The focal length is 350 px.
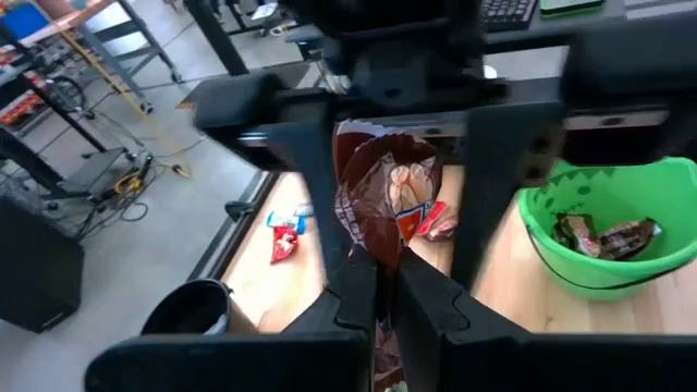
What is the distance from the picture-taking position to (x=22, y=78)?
241.6 centimetres

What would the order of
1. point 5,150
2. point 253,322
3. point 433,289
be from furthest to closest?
point 5,150, point 253,322, point 433,289

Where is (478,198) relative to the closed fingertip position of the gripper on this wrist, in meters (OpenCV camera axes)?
(0.031, -0.019, 0.005)

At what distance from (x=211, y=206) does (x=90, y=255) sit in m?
0.936

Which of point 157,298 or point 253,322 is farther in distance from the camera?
point 157,298

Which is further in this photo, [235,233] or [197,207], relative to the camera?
[197,207]

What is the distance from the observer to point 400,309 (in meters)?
0.085

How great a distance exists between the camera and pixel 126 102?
4.025 metres

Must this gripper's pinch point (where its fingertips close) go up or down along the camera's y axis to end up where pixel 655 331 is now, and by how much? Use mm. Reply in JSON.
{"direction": "down", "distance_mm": 126}

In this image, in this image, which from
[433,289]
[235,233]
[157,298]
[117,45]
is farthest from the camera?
[117,45]

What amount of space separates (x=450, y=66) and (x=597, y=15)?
0.786m

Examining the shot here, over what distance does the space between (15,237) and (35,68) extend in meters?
1.255

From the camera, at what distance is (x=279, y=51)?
11.794 feet

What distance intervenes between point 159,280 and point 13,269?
26.87 inches

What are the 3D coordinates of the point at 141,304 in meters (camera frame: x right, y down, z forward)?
(-1.153, 0.575, 1.915)

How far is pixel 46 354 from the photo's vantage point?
1.904m

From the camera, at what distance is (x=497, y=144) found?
0.109 m

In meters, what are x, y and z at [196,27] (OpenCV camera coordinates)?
(-2.230, -2.469, 5.031)

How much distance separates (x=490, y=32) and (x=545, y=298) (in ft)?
1.984

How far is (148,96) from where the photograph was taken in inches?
156.82

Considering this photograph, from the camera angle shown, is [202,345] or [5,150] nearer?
[202,345]

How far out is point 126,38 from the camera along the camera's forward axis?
12.610 feet

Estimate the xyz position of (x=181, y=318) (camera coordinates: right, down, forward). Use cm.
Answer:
(-26.0, 18.2, 53.5)

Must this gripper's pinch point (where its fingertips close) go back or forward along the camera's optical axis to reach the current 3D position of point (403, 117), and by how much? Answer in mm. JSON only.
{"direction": "forward", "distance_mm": 30}

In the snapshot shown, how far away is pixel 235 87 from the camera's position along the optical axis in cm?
15.1

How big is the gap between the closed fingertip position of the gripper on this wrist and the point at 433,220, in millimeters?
484

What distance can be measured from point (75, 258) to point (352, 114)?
282.4 centimetres
